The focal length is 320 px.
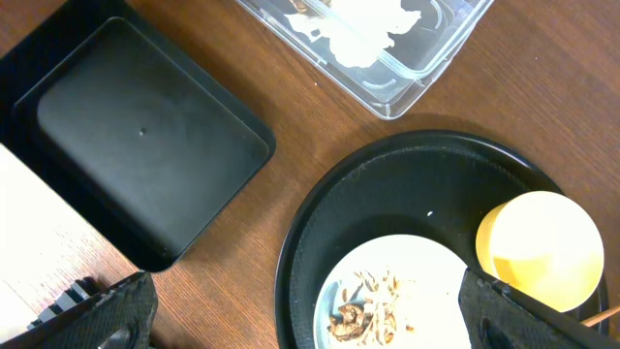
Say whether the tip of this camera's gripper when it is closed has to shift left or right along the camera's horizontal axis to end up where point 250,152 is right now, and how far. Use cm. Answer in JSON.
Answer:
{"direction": "left", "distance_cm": 6.7}

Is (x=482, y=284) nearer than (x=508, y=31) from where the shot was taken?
Yes

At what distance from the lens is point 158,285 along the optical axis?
1.093 ft

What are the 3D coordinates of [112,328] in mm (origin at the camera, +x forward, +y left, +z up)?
(75, 48, -37)

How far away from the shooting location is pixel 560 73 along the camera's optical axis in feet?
1.318

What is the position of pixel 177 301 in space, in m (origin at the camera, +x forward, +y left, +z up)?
(0.332, 0.141, -0.134)

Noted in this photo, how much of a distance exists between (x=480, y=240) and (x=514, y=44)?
26.0cm

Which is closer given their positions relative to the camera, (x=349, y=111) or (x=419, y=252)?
(x=419, y=252)

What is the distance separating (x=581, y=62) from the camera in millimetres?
406

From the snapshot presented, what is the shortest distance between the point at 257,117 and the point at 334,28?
0.139m

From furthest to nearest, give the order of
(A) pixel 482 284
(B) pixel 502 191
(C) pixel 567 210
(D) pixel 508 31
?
(D) pixel 508 31, (B) pixel 502 191, (C) pixel 567 210, (A) pixel 482 284

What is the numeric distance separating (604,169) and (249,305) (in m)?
0.459

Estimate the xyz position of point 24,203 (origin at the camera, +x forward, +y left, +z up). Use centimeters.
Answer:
(33.3, 30.6, -3.0)

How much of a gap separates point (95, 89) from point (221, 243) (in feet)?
0.741

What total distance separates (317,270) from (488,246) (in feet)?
0.594

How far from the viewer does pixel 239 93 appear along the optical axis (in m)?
0.367

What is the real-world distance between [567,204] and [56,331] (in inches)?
16.13

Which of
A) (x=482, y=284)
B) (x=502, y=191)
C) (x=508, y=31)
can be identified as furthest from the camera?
(x=508, y=31)

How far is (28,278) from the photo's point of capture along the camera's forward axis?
12.76 inches

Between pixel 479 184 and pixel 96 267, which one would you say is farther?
pixel 479 184

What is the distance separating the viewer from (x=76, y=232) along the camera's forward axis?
0.333 m

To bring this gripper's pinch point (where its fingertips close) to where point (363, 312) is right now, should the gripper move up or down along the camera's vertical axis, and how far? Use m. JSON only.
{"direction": "down", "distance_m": 0.111}

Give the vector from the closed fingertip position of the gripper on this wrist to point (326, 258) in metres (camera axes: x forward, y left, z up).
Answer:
(0.252, -0.019, -0.058)

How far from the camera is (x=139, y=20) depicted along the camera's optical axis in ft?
1.153

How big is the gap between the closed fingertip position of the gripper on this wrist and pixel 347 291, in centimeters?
26.0

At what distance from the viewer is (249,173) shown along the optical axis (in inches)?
13.86

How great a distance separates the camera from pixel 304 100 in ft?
1.218
